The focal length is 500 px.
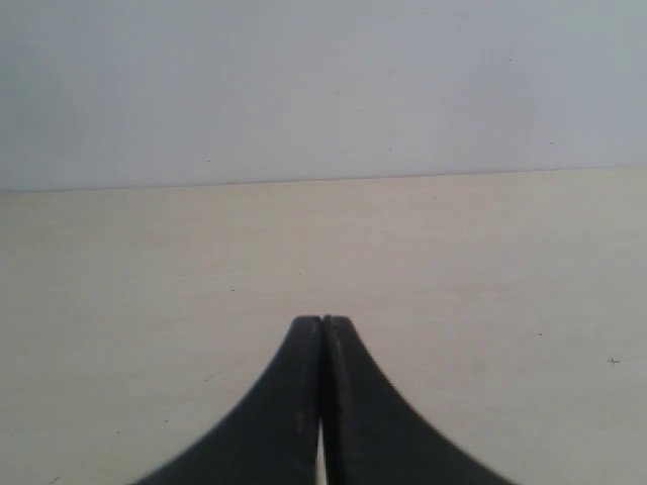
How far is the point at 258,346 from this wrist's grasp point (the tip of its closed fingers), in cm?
30.2

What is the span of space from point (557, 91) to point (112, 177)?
0.618 m

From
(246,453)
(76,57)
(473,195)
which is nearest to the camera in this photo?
(246,453)

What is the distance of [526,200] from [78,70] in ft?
1.914

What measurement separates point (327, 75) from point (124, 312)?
1.237ft

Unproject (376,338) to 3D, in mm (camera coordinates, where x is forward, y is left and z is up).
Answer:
(418, -46, -100)

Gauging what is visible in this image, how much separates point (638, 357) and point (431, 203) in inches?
11.77

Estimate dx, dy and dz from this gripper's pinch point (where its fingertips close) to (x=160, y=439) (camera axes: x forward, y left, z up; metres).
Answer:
(0.210, 0.108, -0.112)

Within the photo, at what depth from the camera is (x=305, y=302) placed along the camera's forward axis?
0.459m

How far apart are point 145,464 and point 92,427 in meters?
0.050

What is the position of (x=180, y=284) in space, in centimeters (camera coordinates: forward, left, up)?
(48.2, 13.6, -6.2)

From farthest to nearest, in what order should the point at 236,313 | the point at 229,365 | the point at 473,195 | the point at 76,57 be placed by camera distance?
the point at 473,195 → the point at 76,57 → the point at 236,313 → the point at 229,365

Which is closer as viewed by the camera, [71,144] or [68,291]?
[68,291]

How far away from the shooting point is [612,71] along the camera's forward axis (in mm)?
690

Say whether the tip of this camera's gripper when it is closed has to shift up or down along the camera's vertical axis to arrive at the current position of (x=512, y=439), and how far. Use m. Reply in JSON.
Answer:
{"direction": "down", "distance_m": 0.115}

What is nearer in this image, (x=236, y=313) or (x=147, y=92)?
(x=236, y=313)

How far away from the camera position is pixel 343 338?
0.336ft

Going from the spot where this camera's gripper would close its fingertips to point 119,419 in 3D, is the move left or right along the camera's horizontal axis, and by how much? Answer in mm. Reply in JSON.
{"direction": "left", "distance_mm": 139}

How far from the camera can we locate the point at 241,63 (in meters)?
0.616

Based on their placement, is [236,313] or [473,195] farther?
[473,195]

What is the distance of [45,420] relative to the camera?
34.1 centimetres

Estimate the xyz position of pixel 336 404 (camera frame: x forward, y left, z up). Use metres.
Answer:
(0.083, -0.002, -0.031)

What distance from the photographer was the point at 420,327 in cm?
43.3

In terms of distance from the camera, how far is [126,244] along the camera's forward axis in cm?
54.6

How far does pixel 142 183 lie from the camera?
0.678m

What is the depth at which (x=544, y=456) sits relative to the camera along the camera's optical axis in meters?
0.325
